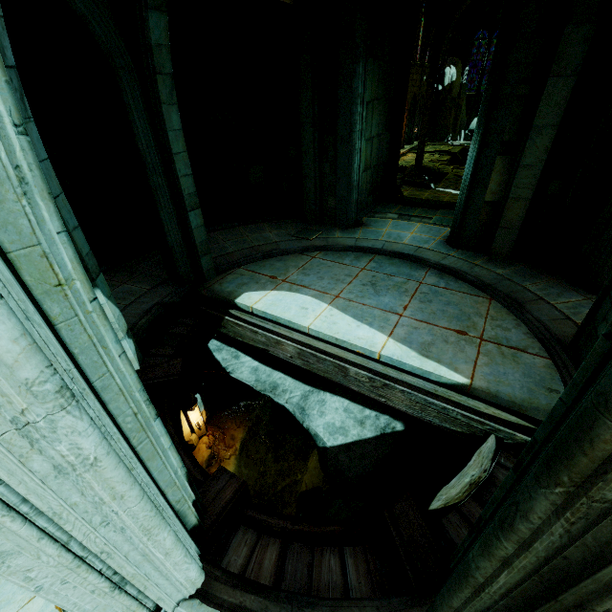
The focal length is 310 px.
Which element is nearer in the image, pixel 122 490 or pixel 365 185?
pixel 122 490

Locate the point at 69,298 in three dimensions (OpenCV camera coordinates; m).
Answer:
(-1.33, -0.04, 1.72)

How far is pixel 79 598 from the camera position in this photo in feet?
7.79

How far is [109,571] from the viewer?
90.9 inches

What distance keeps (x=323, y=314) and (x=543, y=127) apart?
21.2ft

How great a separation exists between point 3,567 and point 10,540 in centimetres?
44

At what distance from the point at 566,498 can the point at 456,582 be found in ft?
4.57

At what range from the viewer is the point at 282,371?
789 cm

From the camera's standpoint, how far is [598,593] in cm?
118

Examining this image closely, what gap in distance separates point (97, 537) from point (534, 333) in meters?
7.34

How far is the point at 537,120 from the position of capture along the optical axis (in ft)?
22.4

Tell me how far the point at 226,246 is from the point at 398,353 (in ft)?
22.4

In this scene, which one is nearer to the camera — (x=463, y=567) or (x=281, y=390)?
(x=463, y=567)

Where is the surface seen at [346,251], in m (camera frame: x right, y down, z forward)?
(1.28, -1.73, 9.62)

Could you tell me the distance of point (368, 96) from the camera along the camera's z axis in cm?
984

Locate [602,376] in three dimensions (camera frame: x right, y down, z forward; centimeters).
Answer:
(114, 27, 117)

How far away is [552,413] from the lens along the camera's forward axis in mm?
1812

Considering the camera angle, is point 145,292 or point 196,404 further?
point 196,404

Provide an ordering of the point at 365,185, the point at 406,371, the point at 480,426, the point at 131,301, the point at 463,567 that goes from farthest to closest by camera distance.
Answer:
the point at 365,185 → the point at 131,301 → the point at 406,371 → the point at 480,426 → the point at 463,567

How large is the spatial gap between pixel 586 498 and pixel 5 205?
265 cm

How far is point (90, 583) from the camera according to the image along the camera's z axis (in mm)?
2232

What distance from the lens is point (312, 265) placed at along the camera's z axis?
8977 mm

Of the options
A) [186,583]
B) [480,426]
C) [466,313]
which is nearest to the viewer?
[186,583]
